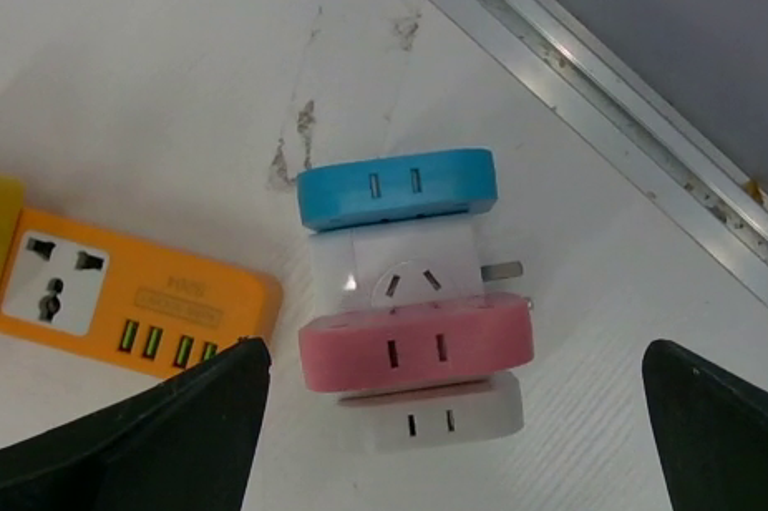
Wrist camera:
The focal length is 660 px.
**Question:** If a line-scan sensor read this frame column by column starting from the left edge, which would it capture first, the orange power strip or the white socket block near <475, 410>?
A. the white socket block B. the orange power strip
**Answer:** B. the orange power strip

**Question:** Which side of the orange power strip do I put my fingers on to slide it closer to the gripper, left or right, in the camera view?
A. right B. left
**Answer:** B. left

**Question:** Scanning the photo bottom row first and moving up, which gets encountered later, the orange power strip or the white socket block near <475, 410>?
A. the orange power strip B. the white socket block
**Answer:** A. the orange power strip

